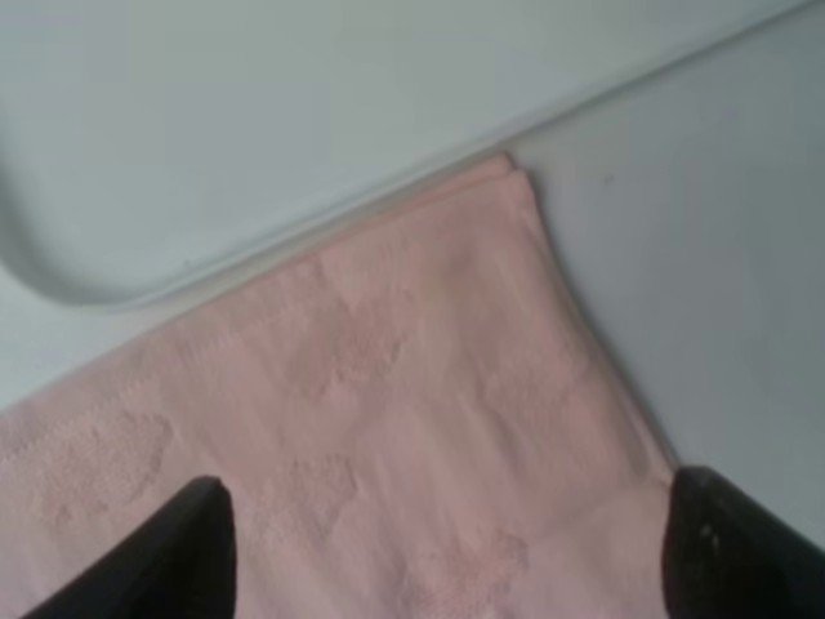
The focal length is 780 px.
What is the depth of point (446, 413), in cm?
26.2
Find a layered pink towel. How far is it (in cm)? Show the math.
Position in the image: (431, 450)
Opposite edges: (50, 388), (621, 388)
Span in the image = 621 - 50 = 571 px
Actual span ~ 18.6 cm
Distance = focal length * actual span / span in the image = 780 * 18.6 / 571 = 25.4 cm
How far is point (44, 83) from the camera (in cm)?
25.1
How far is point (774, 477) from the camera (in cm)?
27.9
